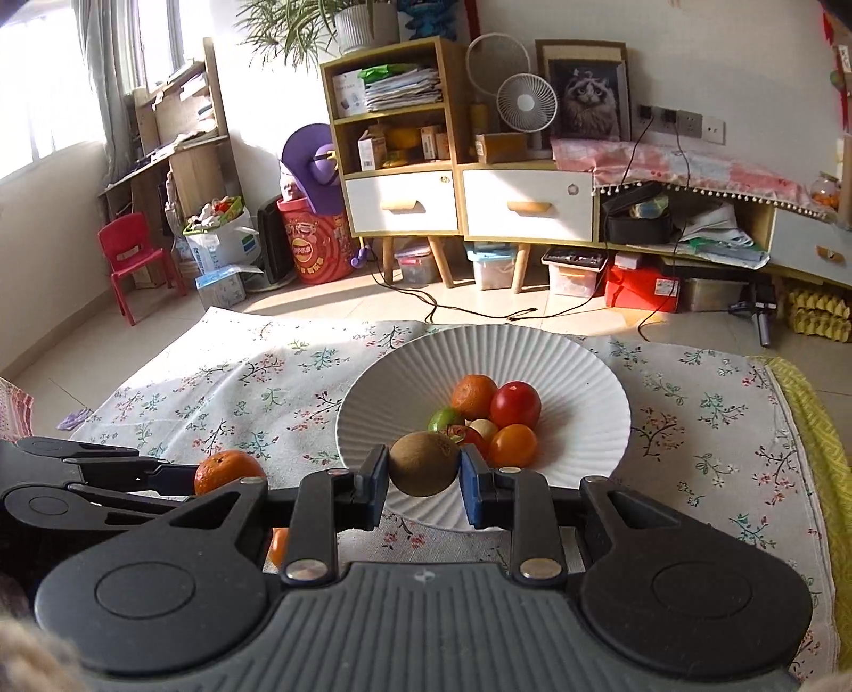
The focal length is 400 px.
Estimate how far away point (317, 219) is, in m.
1.337
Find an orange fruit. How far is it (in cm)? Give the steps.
Pixel: (513, 445)
Endpoints: (489, 446), (537, 446)
Span in the image = 537 − 489 = 48 px
Physical span ≈ 3.2 cm
Depth = focal length × physical span / span in the image = 400 × 3.2 / 48 = 26.7 cm
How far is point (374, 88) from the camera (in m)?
0.944
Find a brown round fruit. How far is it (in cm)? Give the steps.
Pixel: (424, 460)
Endpoints: (421, 496), (426, 432)
Span in the image = √((426 − 421)² + (496 − 432)²) = 64 px
Physical span ≈ 2.2 cm
Depth = focal length × physical span / span in the image = 400 × 2.2 / 64 = 13.8 cm
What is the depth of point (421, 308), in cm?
119.6
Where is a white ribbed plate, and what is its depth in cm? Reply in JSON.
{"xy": [584, 426], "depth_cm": 26.4}
